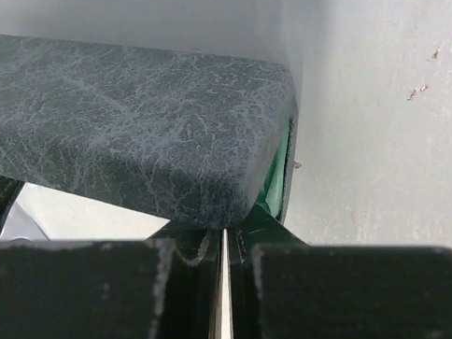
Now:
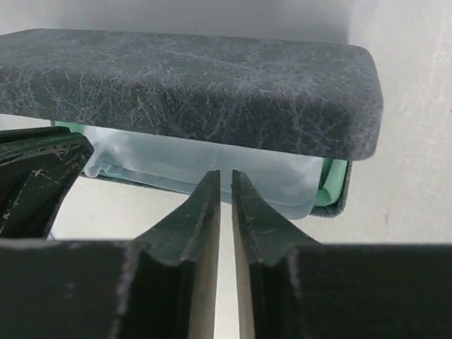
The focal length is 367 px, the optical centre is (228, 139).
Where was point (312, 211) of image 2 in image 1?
hidden
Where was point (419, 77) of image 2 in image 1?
[366, 64]
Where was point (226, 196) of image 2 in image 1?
hidden
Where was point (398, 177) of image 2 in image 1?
[358, 174]
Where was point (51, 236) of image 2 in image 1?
[45, 237]
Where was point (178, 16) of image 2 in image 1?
[103, 19]
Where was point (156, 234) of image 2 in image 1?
on the gripper
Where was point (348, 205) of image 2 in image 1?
[310, 204]
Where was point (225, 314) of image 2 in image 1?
hidden
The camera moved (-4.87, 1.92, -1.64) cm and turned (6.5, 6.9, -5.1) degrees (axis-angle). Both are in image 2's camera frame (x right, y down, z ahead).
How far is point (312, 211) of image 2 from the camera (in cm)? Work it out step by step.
Same point in image 1: hidden, so can't triangulate
Estimated depth: about 17.5 cm
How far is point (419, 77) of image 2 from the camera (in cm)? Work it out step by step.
Same point in image 1: (366, 64)
Lens distortion: small
Without the rotation = (366, 64) rotated by (-6.5, -6.9, 5.1) degrees = (320, 118)
Parallax in x = 320 - 419 = -99 px
Pixels from centre = 320 - 228 = 92 px
Depth = (focal length * move right - pixels from centre * move ahead) / parallax = (367 * (-4.87) - 92 * (-1.64)) / (-99) = (-1787.29 - (-150.88)) / (-99) = -1636.41 / (-99) = 16.5 cm
